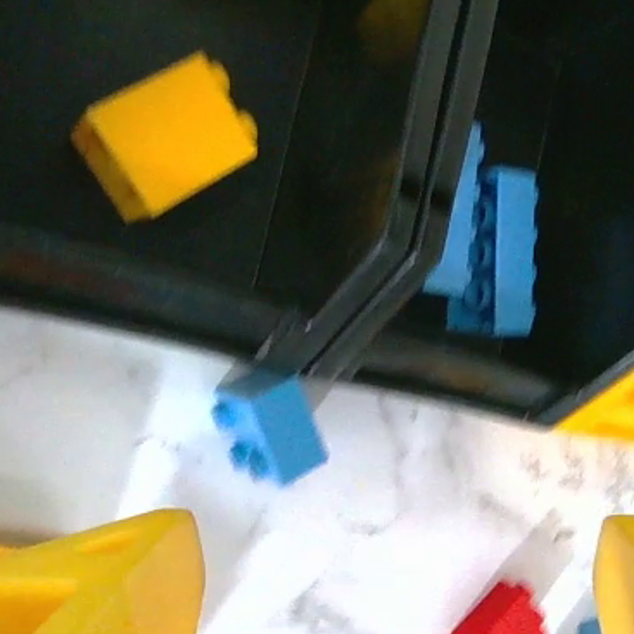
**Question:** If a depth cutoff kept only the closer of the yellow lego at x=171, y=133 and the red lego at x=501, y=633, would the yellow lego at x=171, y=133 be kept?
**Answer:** yes

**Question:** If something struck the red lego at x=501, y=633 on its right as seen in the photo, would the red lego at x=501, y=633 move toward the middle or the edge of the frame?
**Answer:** the middle

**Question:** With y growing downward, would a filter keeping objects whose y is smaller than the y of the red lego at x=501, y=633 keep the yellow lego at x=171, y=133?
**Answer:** yes

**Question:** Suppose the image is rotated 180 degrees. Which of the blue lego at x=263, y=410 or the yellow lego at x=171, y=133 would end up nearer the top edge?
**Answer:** the blue lego

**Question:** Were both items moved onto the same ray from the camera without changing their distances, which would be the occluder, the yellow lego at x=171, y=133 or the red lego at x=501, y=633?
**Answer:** the yellow lego

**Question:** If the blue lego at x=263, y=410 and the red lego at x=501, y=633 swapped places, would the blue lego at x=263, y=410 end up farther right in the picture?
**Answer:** yes

